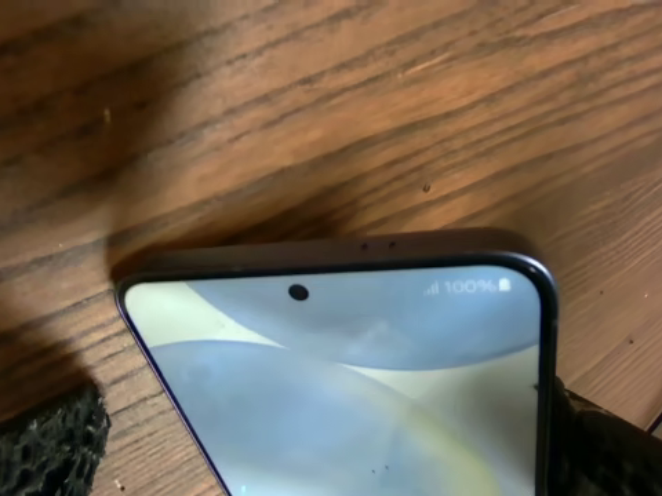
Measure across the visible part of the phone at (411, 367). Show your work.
Real size ≈ 7.2 cm
Opposite edges: (161, 383), (555, 359)
Apparent size = √((555 - 161)² + (383 - 359)²) = 395 px
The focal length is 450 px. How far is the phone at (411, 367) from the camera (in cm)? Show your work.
Distance = focal length × real size / apparent size = 450 × 7.2 / 395 = 8.2 cm
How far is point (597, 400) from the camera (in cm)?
23.8
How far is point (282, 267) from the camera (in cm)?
7.2
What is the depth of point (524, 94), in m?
0.12
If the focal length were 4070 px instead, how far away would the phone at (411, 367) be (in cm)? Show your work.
Distance = focal length × real size / apparent size = 4070 × 7.2 / 395 = 74.2 cm
